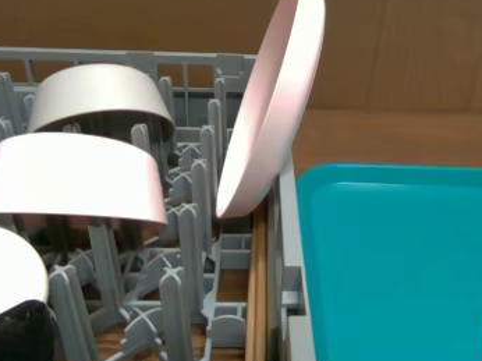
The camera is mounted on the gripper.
What forward advance puts the fingertips level with the teal tray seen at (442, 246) in cm? 23.6 centimetres.
How far does the teal tray sit to either side of the jaws in cm? Right: 14.2 centimetres.
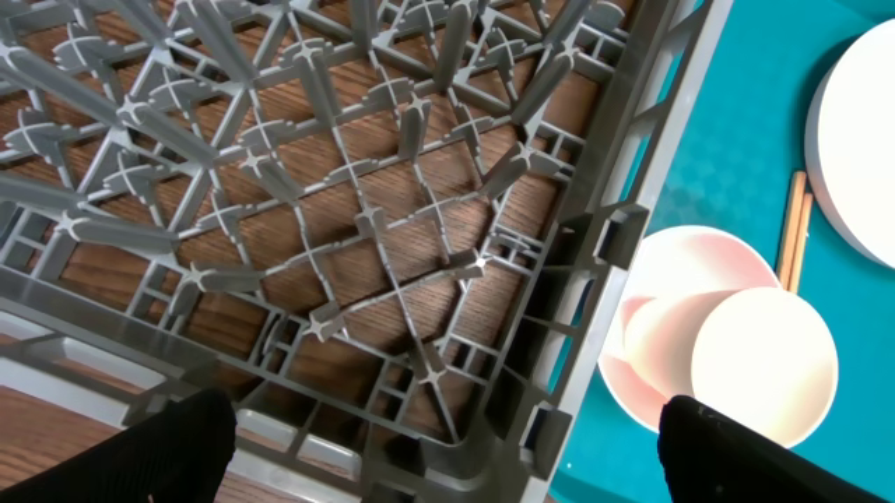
What forward advance puts the fingertips level with the teal tray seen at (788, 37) in cm? 28.8 centimetres.
How far does the teal tray sit to either side of the jaws in cm? Right: 24.4 centimetres.
